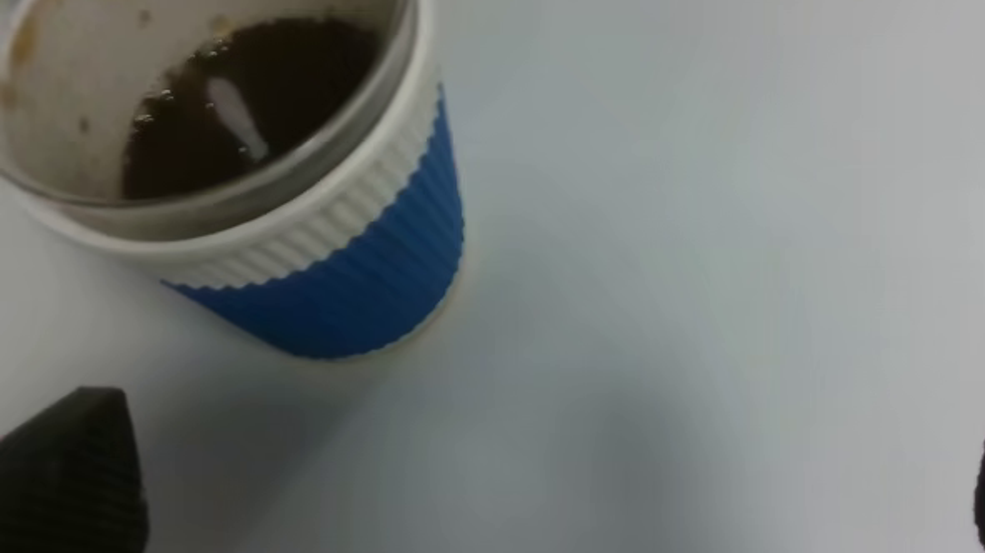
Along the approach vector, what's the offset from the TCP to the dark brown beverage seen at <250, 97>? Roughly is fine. Roughly 10 cm
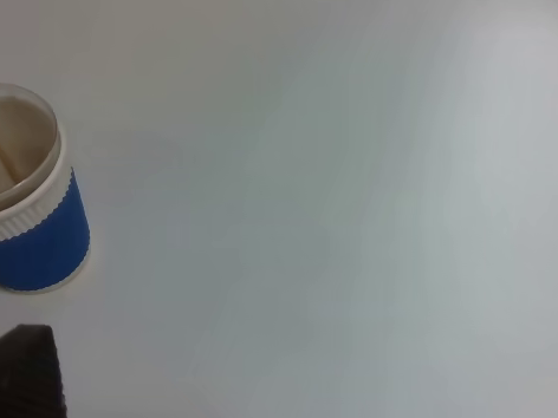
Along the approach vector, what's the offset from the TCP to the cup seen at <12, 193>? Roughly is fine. Roughly 20 cm
